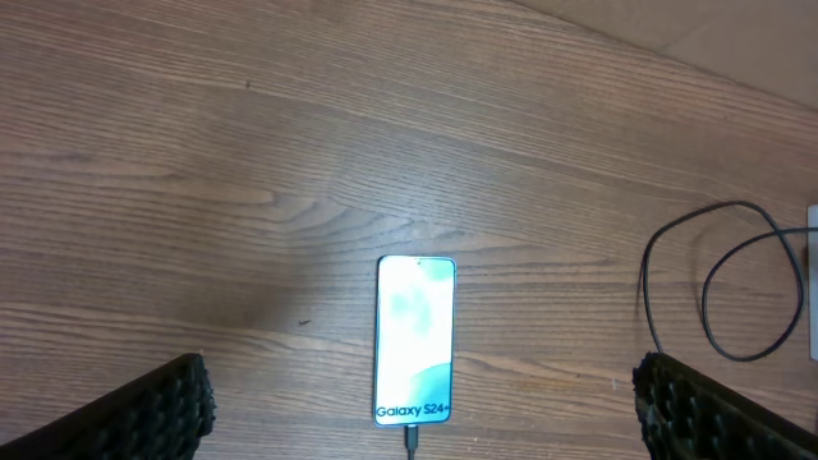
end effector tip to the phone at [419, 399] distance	31.9 centimetres
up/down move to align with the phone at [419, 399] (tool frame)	down: 24.1 centimetres
